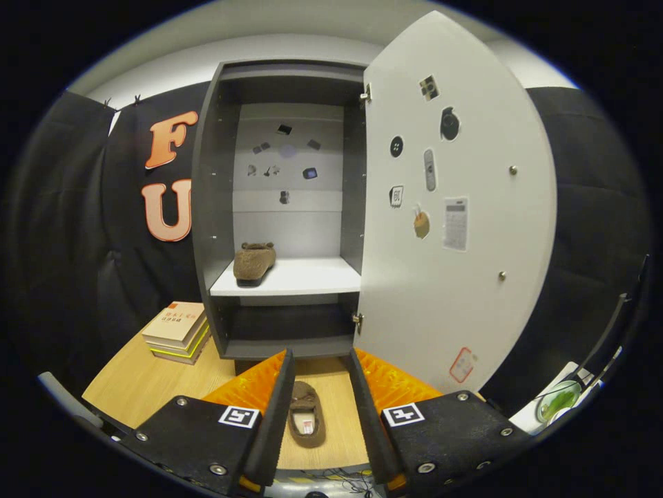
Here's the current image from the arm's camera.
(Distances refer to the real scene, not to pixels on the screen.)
Straight-line distance, the spot at (312, 427) to the spot at (385, 333): 10.7 inches.
Straight-line distance, the white shelf at (309, 278) to the shoe cabinet at (212, 207): 11.3 inches.
Straight-line distance, the spot at (309, 340) to the spot at (208, 104): 26.3 inches.
Straight-line distance, the spot at (344, 404) to the spot at (304, 160): 30.8 inches.
The distance between the lens and the white shelf at (309, 278) is 20.2 inches.
